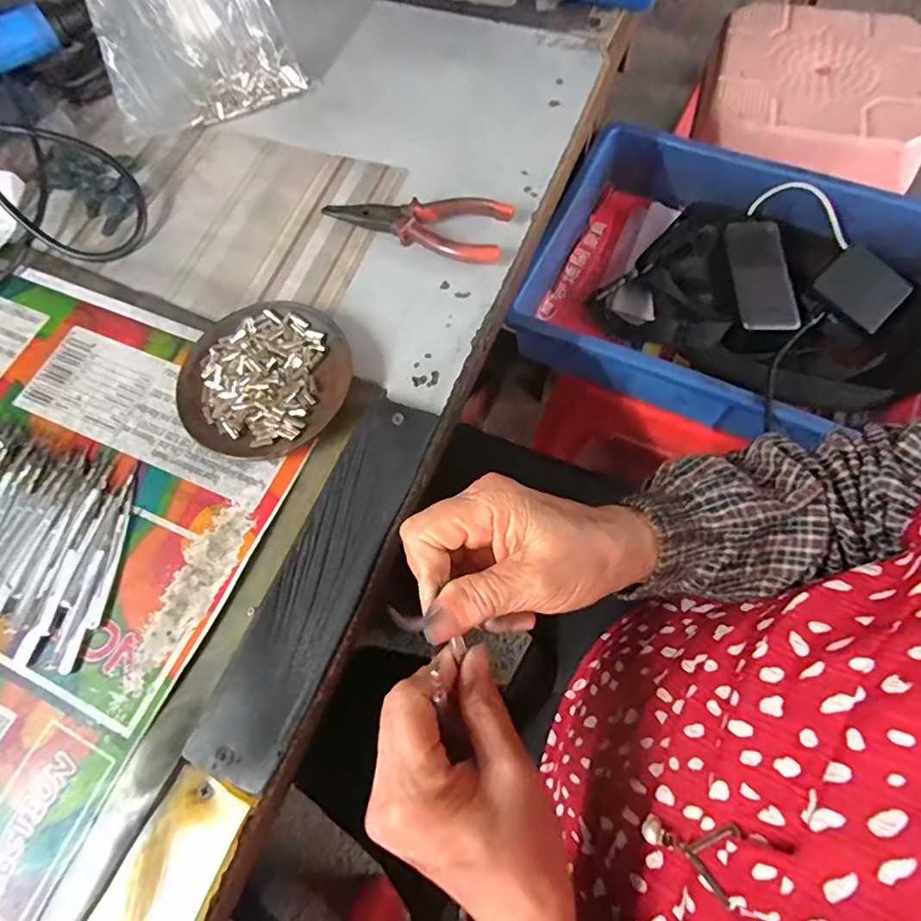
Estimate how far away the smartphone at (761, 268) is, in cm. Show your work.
Edges: (747, 218), (774, 331)
Physical size parallel to the image plane ~ 11.5 cm
Size in the image = sqrt((774 - 747)**2 + (331 - 218)**2) = 116 px
Focal length ~ 530 px
Distance from the camera = focal length * physical size / size in the image = 530 * 11.5 / 116 = 52.5 cm
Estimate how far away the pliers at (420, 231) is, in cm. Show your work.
Edges: (321, 213), (515, 213)
Physical size parallel to the image plane ~ 15.0 cm
Size in the image = 515 - 321 = 194 px
Distance from the camera = focal length * physical size / size in the image = 530 * 15.0 / 194 = 41.0 cm
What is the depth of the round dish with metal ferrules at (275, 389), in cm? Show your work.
Edges: (176, 380), (352, 380)
Physical size parallel to the image plane ~ 11.9 cm
Size in the image = 352 - 176 = 176 px
Distance from the camera = focal length * physical size / size in the image = 530 * 11.9 / 176 = 35.8 cm
